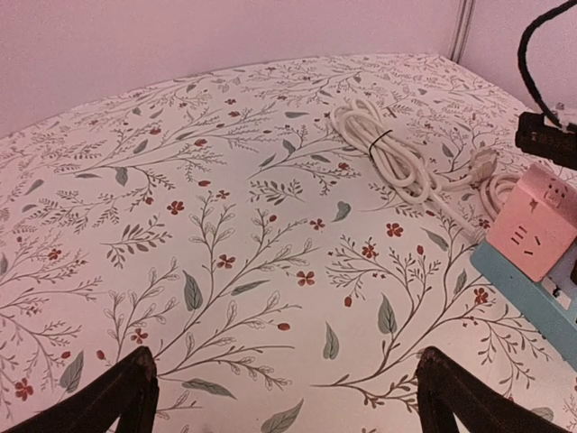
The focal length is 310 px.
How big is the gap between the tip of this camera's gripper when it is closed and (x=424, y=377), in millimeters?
47

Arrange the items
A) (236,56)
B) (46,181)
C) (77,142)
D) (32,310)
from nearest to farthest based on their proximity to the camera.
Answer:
(32,310)
(46,181)
(77,142)
(236,56)

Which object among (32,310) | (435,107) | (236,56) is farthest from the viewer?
(236,56)

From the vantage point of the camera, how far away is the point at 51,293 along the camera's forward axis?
0.200 metres

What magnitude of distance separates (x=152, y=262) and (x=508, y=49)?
33.59 inches

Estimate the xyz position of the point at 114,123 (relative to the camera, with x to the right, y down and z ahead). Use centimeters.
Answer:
(-24.6, -12.8, 38.4)

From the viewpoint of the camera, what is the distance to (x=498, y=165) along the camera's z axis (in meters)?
0.337

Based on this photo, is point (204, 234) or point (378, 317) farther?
point (204, 234)

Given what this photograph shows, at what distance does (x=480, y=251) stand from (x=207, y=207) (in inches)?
9.46

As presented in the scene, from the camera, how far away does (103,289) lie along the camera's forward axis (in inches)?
8.22

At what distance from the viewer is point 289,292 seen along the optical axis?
216mm

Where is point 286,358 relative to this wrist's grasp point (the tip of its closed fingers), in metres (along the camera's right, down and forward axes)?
(0.000, 0.041, 0.089)

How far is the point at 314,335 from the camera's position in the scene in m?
0.194

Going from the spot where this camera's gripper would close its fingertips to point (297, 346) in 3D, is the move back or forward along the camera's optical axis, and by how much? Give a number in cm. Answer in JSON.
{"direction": "forward", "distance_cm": 9.5}

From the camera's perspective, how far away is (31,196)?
0.279 meters

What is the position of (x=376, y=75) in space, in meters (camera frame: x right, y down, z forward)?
(0.167, -0.252, 0.514)

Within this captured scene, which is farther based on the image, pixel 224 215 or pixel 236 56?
pixel 236 56

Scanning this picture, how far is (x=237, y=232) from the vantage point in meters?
0.254

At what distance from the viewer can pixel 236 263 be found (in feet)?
0.760

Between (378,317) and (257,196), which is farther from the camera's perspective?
(257,196)

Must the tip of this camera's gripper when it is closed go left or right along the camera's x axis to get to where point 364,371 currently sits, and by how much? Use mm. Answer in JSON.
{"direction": "right", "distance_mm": 50}

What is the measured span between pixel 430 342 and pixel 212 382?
5.89 inches

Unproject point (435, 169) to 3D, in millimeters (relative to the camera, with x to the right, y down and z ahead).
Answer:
(171, -49, 322)

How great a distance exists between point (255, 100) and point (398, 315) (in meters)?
0.342

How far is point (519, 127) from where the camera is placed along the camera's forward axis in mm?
162

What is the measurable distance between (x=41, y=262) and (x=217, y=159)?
0.689 ft

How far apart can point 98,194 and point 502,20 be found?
89.3cm
